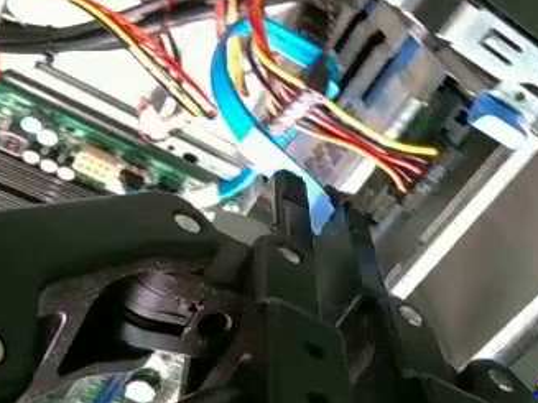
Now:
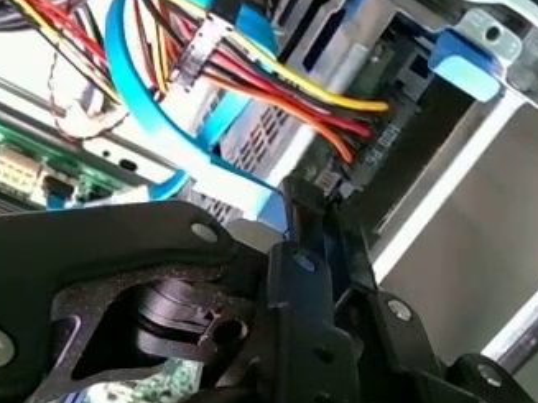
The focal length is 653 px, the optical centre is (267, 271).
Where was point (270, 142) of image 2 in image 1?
[334, 163]
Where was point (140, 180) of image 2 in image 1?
[207, 174]
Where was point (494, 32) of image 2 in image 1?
[521, 96]
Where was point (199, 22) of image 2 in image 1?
[298, 90]
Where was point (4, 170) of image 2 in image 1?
[86, 163]
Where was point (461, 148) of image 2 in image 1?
[490, 178]
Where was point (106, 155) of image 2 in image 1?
[171, 149]
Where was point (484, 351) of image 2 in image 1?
[498, 337]
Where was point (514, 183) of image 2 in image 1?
[530, 191]
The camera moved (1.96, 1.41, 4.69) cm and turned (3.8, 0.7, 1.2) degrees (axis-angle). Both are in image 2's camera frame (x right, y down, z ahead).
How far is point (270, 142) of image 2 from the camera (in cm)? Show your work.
Match in image 1: (334, 163)
Lens distortion: small
Without the rotation = (334, 163) rotated by (-3.8, -0.7, -1.2) degrees = (324, 206)
Shift in y = 206 - 142 = 64 px
Pixels from centre = 206 - 271 = -65 px
Depth = (focal length * move down - pixels from centre * move ahead) / shift = (653 * 1.41 - (-65) * 4.69) / 64 = (920.73 - (-304.85)) / 64 = 1225.58 / 64 = 19.1 cm
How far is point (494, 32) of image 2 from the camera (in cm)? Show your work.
Match in image 1: (521, 96)
Lens distortion: small
Without the rotation = (521, 96) rotated by (-3.8, -0.7, -1.2) degrees = (505, 137)
Shift in y = 137 - 32 = 105 px
Pixels from centre = 137 - 271 = -134 px
Depth = (focal length * move down - pixels from centre * move ahead) / shift = (653 * 1.41 - (-134) * 4.69) / 105 = (920.73 - (-628.46)) / 105 = 1549.19 / 105 = 14.8 cm
